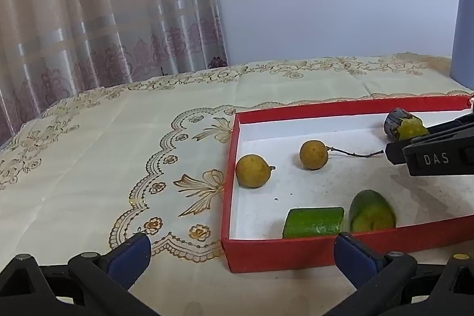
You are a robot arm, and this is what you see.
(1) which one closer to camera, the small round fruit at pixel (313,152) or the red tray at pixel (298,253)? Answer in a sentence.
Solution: The red tray sits closer.
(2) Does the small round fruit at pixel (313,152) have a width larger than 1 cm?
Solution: yes
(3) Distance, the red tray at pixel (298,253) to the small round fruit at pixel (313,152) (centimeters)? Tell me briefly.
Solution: roughly 11.4 cm
